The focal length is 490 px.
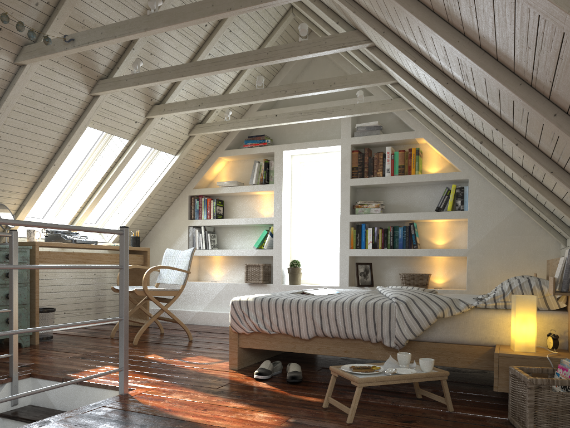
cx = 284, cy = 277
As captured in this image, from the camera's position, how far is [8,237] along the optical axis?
4.10 metres

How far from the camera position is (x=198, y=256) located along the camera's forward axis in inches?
217

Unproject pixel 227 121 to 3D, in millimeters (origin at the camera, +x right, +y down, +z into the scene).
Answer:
(-528, -1426, 4483)

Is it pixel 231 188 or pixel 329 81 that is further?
pixel 231 188

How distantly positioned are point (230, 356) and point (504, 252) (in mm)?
2465

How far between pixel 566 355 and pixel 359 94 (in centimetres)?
269

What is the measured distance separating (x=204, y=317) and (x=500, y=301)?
3366 millimetres

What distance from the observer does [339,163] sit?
4924 mm

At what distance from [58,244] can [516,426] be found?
11.6 ft

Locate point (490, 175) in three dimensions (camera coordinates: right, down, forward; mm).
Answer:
(1513, -755, 3610)

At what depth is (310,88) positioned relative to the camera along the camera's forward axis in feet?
11.5

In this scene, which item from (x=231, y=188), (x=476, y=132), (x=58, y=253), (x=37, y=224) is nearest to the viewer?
(x=37, y=224)

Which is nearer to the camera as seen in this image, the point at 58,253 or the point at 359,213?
the point at 58,253

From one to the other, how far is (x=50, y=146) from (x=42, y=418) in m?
2.13

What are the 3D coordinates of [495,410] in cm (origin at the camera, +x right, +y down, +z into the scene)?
(95, 60, 221)

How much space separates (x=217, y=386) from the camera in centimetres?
259

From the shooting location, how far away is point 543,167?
6.15ft

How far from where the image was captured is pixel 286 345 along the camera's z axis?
2.87m

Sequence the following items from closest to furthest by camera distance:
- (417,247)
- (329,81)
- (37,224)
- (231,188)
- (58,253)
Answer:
(37,224), (329,81), (58,253), (417,247), (231,188)

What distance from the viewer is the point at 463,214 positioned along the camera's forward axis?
4.15 metres

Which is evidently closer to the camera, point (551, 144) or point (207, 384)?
point (551, 144)

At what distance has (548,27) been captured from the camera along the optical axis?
0.99 meters

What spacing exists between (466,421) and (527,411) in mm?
287
